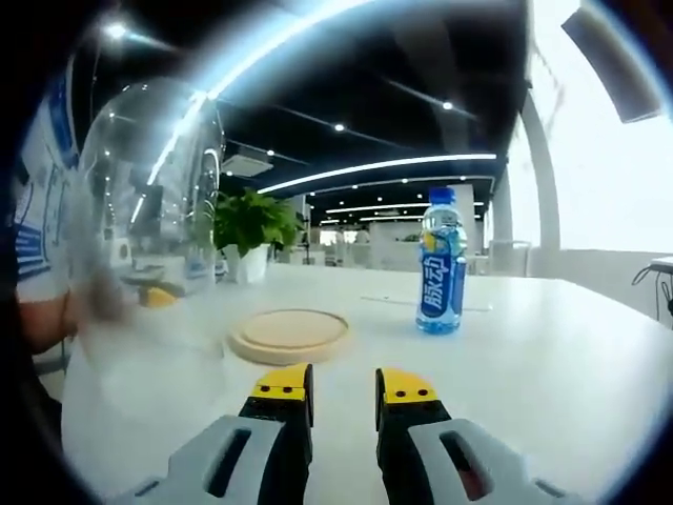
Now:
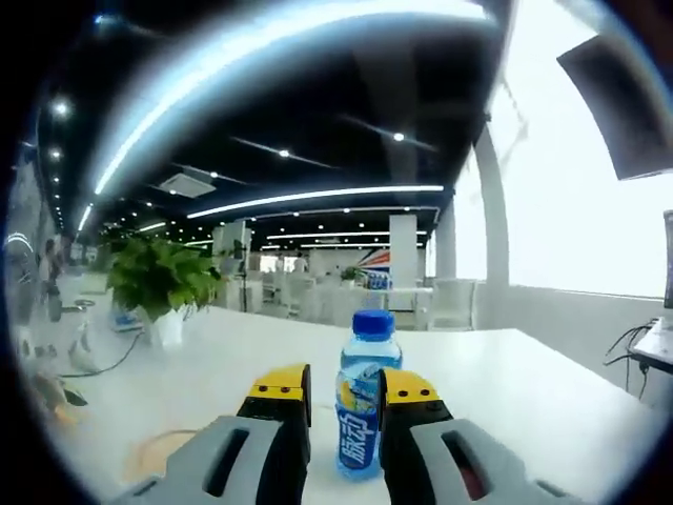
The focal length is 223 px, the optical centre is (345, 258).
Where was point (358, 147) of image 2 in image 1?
[409, 118]
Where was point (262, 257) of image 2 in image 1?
[321, 232]
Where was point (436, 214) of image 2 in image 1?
[492, 183]
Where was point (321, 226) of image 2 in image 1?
[380, 198]
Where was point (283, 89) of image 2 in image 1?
[329, 69]
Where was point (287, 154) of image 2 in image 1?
[341, 128]
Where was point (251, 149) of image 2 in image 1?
[306, 125]
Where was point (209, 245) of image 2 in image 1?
hidden
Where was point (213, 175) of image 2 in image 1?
[270, 153]
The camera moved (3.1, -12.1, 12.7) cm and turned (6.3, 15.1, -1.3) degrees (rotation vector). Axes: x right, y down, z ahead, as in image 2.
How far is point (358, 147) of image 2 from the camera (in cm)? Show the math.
Same point in image 1: (409, 118)
Lens distortion: too large to triangulate
Depth ≈ 300.4 cm
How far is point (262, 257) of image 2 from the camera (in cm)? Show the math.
Same point in image 1: (321, 232)
Lens distortion: small
Without the rotation = (321, 232) rotated by (-6.3, -15.1, 1.3) degrees = (259, 255)
Parallax in x = 259 - 262 = -3 px, too small to triangulate
Depth ≈ 511.3 cm
